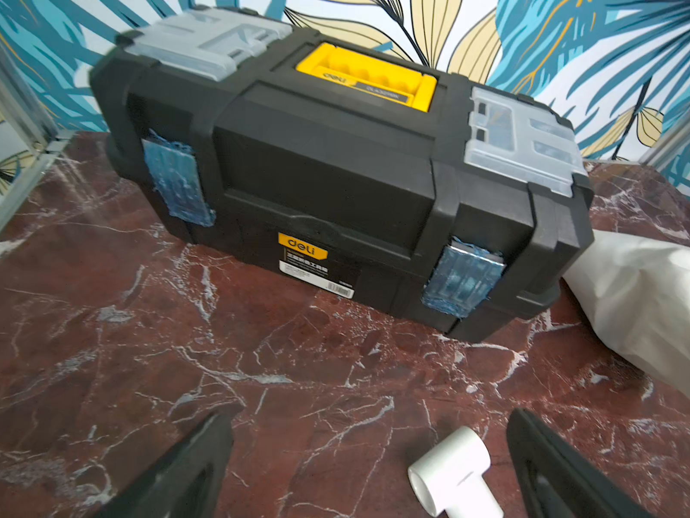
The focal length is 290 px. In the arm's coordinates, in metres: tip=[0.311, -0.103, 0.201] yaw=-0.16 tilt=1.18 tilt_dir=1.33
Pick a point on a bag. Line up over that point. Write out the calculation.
Bag: pixel (672, 322)
Where the gripper would land: (323, 480)
Error right in the picture: about 0.299 m
Error up in the picture: about 0.105 m
Picture right, in the arm's axes = (cos(yaw), sin(yaw)) = (cos(-0.16), sin(-0.16)) = (0.987, -0.159)
Picture up, in the arm's axes = (-sin(yaw), cos(yaw)) = (0.159, 0.987)
Move = error right * picture right + error up * picture up = 0.299 * (0.987, -0.159) + 0.105 * (0.159, 0.987) = (0.312, 0.056) m
Goal = tip + move = (0.311, -0.103) + (0.312, 0.056) = (0.623, -0.047) m
Length of the move = sqrt(0.312^2 + 0.056^2) = 0.317 m
Lined up before moving (within 0.02 m)? 0.317 >= 0.02, so no
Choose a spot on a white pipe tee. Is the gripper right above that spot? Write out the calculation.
White pipe tee: pixel (452, 474)
Where the gripper would land: (323, 480)
Error right in the picture: about 0.096 m
Error up in the picture: about 0.001 m
Picture right, in the arm's axes = (cos(yaw), sin(yaw)) = (cos(-0.16), sin(-0.16)) = (0.987, -0.159)
Picture up, in the arm's axes = (-sin(yaw), cos(yaw)) = (0.159, 0.987)
Move = error right * picture right + error up * picture up = 0.096 * (0.987, -0.159) + 0.001 * (0.159, 0.987) = (0.095, -0.014) m
Goal = tip + move = (0.311, -0.103) + (0.095, -0.014) = (0.406, -0.117) m
Length of the move = sqrt(0.095^2 + (-0.014)^2) = 0.096 m
Lined up (within 0.02 m)? 0.096 >= 0.02, so no
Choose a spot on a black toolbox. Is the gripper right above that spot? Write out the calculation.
Black toolbox: pixel (334, 170)
Where the gripper would land: (323, 480)
Error right in the picture: about -0.020 m, after correcting for the viewing angle (in raw pixels, the point is right of the landing spot)
Error up in the picture: about 0.155 m
Picture right, in the arm's axes = (cos(yaw), sin(yaw)) = (cos(-0.16), sin(-0.16)) = (0.987, -0.159)
Picture up, in the arm's axes = (-sin(yaw), cos(yaw)) = (0.159, 0.987)
Move = error right * picture right + error up * picture up = -0.020 * (0.987, -0.159) + 0.155 * (0.159, 0.987) = (0.005, 0.156) m
Goal = tip + move = (0.311, -0.103) + (0.005, 0.156) = (0.316, 0.053) m
Length of the move = sqrt(0.005^2 + 0.156^2) = 0.156 m
Lined up (within 0.02 m)? 0.156 >= 0.02, so no
